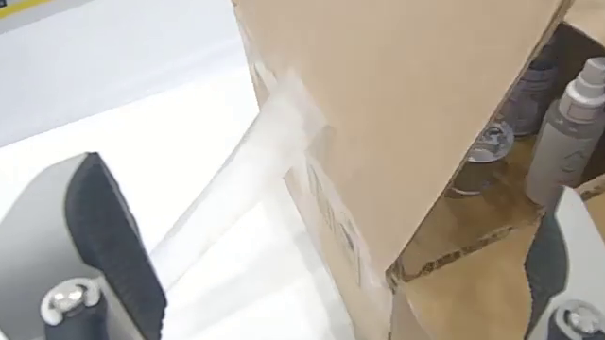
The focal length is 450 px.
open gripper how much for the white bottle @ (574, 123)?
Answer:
1.5 inches
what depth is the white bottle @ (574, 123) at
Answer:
11.9 inches
